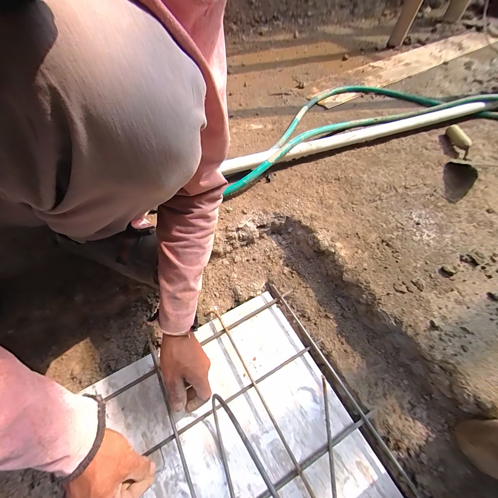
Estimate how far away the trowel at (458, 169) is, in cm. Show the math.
Endpoints: (455, 124), (455, 202)
Real size ≈ 21.6 cm
Apparent size = 202 − 124 = 78 px
Focal length ≈ 230 px
Depth = focal length × real size / apparent size = 230 × 21.6 / 78 = 63.7 cm
